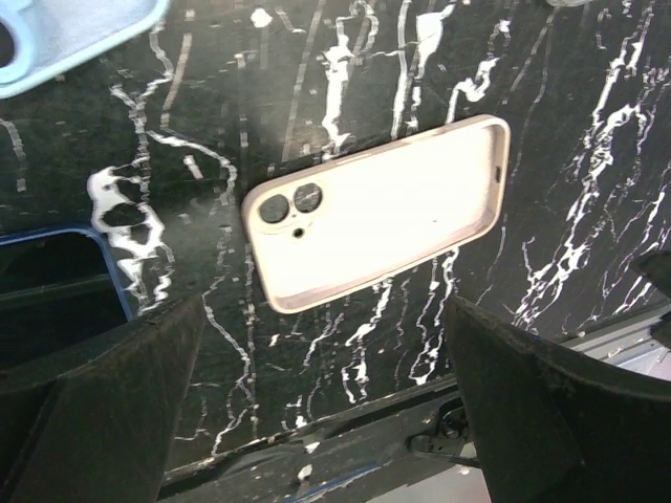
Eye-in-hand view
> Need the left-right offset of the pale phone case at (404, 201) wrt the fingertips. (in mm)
44 mm to the right
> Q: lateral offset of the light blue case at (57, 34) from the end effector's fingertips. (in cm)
8.7 cm to the left
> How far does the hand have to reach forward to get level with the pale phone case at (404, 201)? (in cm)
8.7 cm
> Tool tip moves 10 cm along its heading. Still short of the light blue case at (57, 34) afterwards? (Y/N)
N
